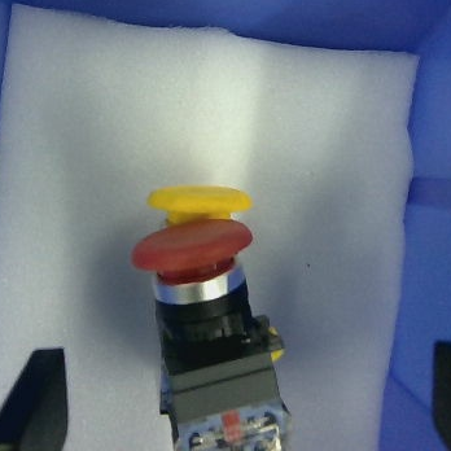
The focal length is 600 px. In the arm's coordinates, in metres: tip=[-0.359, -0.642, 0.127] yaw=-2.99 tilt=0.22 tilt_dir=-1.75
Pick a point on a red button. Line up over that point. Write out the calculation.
Red button: pixel (193, 250)
Where the gripper would land: (231, 331)
Gap right in the image ≈ -0.011 m
Gap up in the image ≈ 0.026 m
Image right, in the arm's axes = (cos(yaw), sin(yaw)) = (cos(-2.99), sin(-2.99)) = (-0.989, -0.151)
Image up, in the arm's axes = (-sin(yaw), cos(yaw)) = (0.151, -0.989)
Move = gap right * image right + gap up * image up = -0.011 * (-0.989, -0.151) + 0.026 * (0.151, -0.989) = (0.015, -0.024) m
New position = tip + move = (-0.359, -0.642) + (0.015, -0.024) = (-0.344, -0.666) m
Length of the move = sqrt(0.015^2 + (-0.024)^2) = 0.028 m
Already lined up (within 0.02 m)? 0.028 >= 0.02, so no
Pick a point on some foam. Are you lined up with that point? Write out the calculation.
Foam: pixel (115, 110)
Where the gripper would land: (231, 331)
Gap right in the image ≈ -0.040 m
Gap up in the image ≈ 0.079 m
Image right, in the arm's axes = (cos(yaw), sin(yaw)) = (cos(-2.99), sin(-2.99)) = (-0.989, -0.151)
Image up, in the arm's axes = (-sin(yaw), cos(yaw)) = (0.151, -0.989)
Move = gap right * image right + gap up * image up = -0.040 * (-0.989, -0.151) + 0.079 * (0.151, -0.989) = (0.051, -0.072) m
New position = tip + move = (-0.359, -0.642) + (0.051, -0.072) = (-0.308, -0.714) m
Length of the move = sqrt(0.051^2 + (-0.072)^2) = 0.088 m
Lined up (within 0.02 m)? 0.088 >= 0.02, so no
